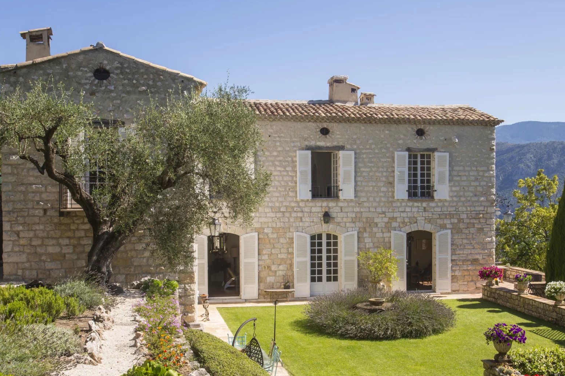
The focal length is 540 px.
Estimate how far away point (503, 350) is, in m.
8.422
